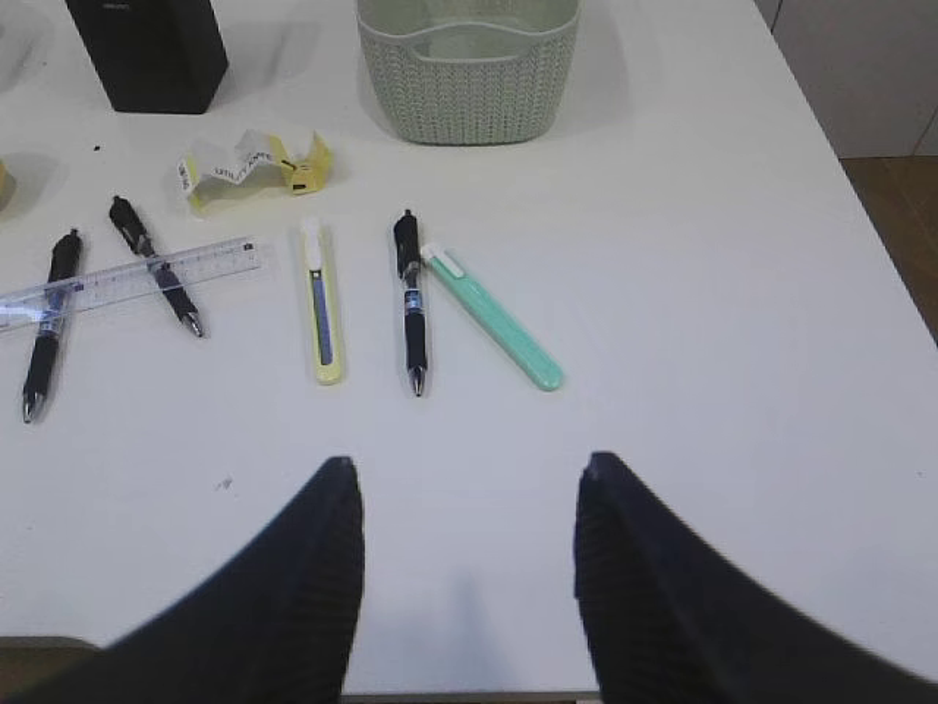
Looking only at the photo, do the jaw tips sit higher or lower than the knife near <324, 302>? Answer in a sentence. In the photo, the jaw tips appear lower than the knife near <324, 302>.
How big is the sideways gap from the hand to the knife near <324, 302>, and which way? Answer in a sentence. Lining my fingers up with the knife near <324, 302> takes a sideways move of 7.8 centimeters left.
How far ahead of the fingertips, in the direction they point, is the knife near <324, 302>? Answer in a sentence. The forward offset of the knife near <324, 302> from the gripper's fingertips along the gripper's axis is 29.7 centimeters.
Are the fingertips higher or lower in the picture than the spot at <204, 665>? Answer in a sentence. The fingertips are higher in the picture.
